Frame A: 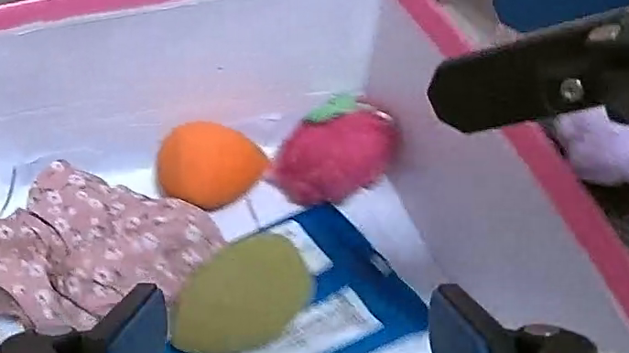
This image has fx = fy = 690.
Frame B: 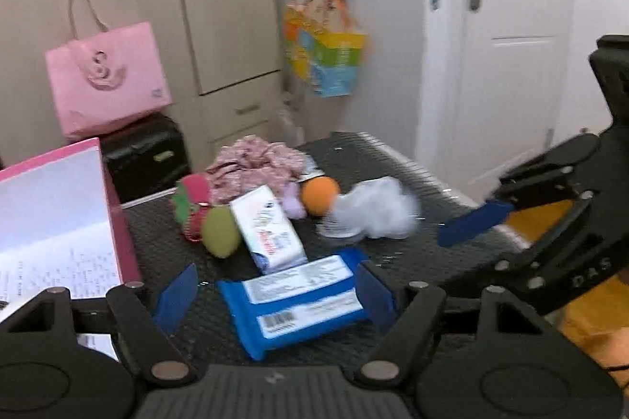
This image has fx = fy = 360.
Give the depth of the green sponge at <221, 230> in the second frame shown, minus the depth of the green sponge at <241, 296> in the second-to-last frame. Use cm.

10.0cm

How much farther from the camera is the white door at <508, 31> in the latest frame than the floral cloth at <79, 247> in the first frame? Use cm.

58.1cm

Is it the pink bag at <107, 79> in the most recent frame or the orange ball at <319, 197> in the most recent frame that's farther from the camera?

the pink bag

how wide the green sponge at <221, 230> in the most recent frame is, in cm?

3.7cm

